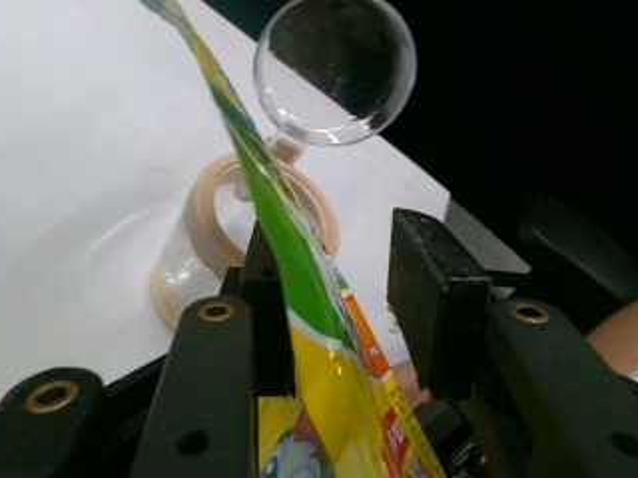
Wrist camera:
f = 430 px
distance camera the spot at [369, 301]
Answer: around 0.351 meters
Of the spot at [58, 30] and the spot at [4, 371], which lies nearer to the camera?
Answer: the spot at [4, 371]
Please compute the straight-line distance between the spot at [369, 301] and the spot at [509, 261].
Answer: around 1.387 meters
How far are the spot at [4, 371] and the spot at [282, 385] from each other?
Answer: around 0.194 meters
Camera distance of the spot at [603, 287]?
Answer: around 0.395 meters
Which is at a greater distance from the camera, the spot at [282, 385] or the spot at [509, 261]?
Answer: the spot at [509, 261]
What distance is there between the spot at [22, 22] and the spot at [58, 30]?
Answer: around 0.024 meters
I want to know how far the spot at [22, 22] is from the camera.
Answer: around 0.310 meters
